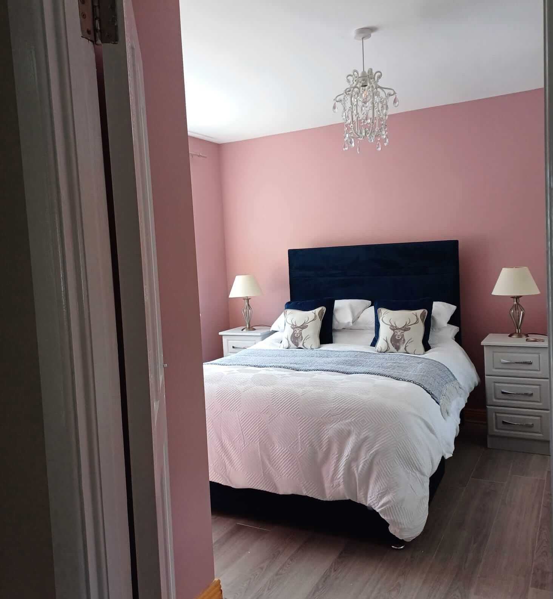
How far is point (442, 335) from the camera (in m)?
4.000
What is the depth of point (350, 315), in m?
4.367
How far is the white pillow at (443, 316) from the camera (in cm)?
406.6
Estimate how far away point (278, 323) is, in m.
4.598
